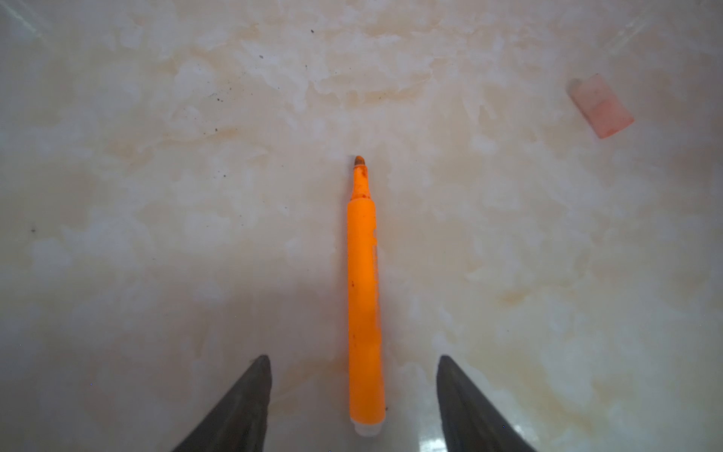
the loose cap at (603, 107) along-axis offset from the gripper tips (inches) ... 4.4
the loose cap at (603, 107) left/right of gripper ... right
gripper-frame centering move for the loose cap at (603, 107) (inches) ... right: 6.4, up: 3.1
